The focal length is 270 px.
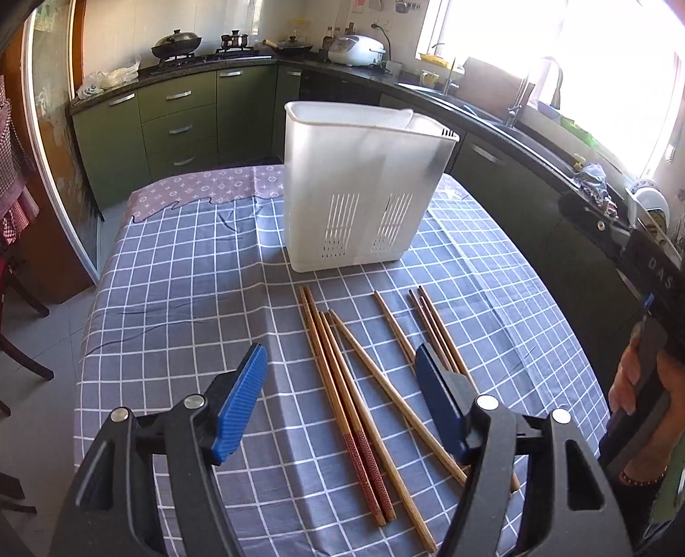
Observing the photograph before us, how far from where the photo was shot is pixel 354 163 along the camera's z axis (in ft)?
0.63

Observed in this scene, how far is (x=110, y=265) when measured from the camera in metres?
0.24

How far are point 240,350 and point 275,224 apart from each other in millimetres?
168

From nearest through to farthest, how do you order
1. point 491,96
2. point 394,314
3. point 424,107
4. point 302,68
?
1. point 394,314
2. point 424,107
3. point 491,96
4. point 302,68

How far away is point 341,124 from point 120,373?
27.0 centimetres

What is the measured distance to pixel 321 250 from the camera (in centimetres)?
25.8

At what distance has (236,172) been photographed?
39.2 centimetres

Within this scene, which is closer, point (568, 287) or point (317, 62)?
point (568, 287)

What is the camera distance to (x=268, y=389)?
19.7 centimetres

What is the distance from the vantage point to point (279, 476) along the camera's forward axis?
0.504 ft

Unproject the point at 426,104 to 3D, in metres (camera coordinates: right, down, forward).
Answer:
(0.294, -0.607, 0.784)

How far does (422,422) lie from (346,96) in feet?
4.16

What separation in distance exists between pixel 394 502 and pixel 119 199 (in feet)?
6.20

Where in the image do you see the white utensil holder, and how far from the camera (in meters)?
(365, 189), 0.216 meters

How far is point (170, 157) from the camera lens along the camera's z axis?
129.1 centimetres

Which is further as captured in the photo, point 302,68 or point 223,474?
point 302,68

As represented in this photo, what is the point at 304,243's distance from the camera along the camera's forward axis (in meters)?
0.25

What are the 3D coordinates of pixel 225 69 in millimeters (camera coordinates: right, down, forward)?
(-656, -1186, 1102)
